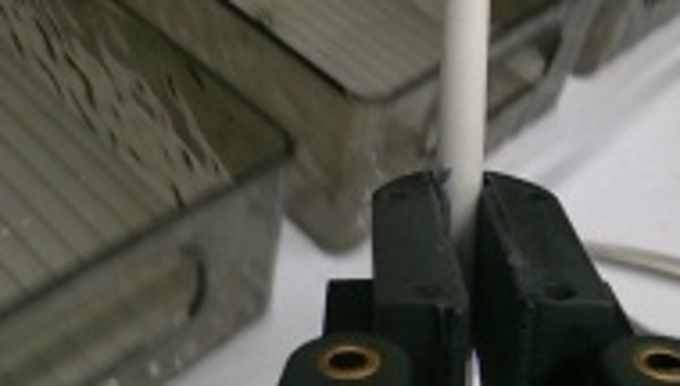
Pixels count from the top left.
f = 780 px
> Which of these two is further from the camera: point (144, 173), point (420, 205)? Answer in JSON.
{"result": "point (144, 173)"}
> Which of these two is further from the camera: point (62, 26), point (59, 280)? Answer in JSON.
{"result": "point (62, 26)"}
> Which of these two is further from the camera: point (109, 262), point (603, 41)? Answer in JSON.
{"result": "point (603, 41)"}
